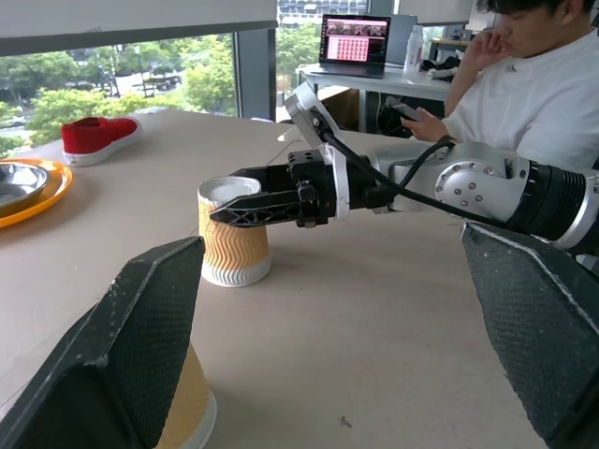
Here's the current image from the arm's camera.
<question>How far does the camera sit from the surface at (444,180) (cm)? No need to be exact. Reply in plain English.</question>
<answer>Estimated at 27 centimetres.</answer>
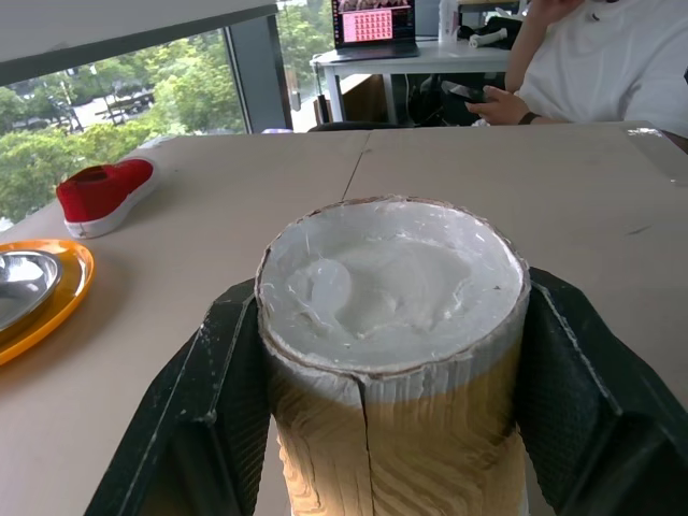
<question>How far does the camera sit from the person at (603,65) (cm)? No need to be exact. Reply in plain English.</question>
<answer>Estimated at 77 centimetres.</answer>
